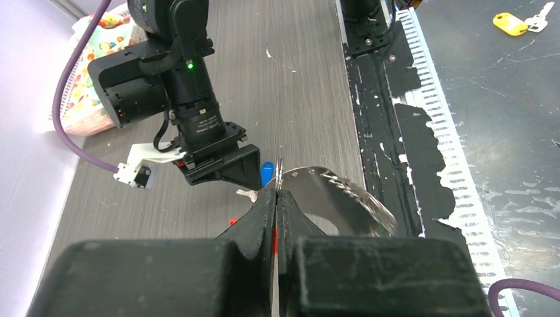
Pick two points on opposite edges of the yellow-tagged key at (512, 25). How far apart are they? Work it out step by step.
Real size ≈ 4.7 cm
Opposite edges: (495, 16), (524, 32)
Size in pixels = √((524 - 495)² + (32 - 16)²) = 33 px
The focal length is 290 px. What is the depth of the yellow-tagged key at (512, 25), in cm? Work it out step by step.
Distance from the camera = focal length · real size / size in pixels = 290 · 4.7 / 33 = 41.3 cm
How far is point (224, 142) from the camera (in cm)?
35.0
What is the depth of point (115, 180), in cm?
63.8
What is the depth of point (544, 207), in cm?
30.9
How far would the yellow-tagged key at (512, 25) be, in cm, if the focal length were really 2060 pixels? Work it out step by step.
Distance from the camera = focal length · real size / size in pixels = 2060 · 4.7 / 33 = 293.4 cm
